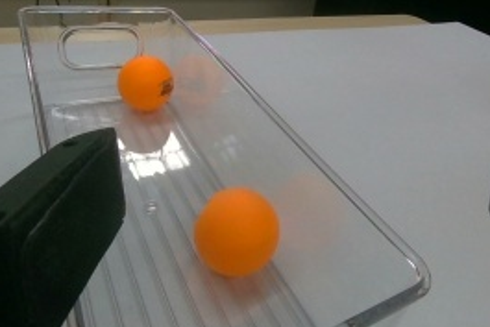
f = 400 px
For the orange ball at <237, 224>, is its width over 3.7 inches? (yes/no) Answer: No
